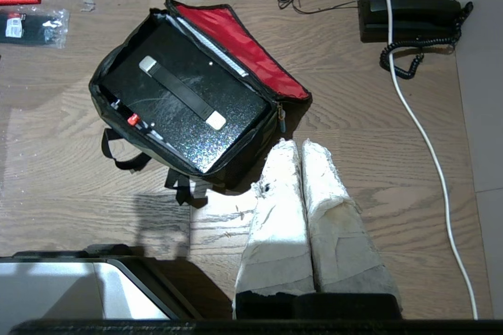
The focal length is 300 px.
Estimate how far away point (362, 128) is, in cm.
67.3
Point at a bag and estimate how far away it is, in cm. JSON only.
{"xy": [251, 145], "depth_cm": 53.2}
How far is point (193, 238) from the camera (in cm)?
63.9
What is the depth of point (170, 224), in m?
0.646
